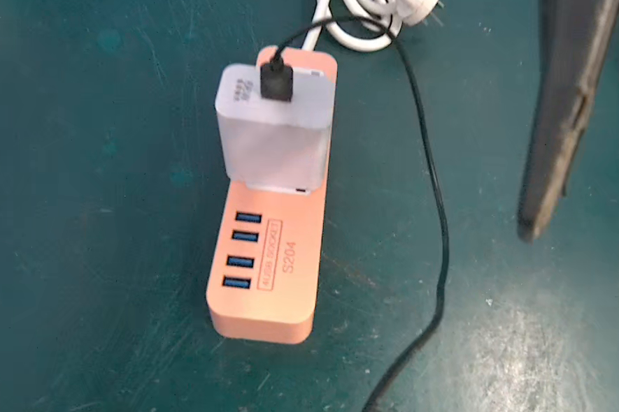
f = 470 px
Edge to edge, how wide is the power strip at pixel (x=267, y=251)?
4.8cm
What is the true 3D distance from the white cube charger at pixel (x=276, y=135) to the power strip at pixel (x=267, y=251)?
5.2cm
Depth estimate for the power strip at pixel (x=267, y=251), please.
21.9cm
